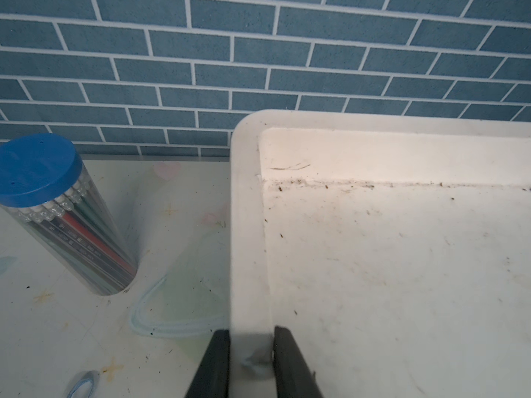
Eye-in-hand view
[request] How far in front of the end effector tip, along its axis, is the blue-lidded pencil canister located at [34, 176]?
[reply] approx. 0.118 m
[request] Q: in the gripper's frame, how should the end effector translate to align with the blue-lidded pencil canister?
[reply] 0.170 m left, 0.008 m up
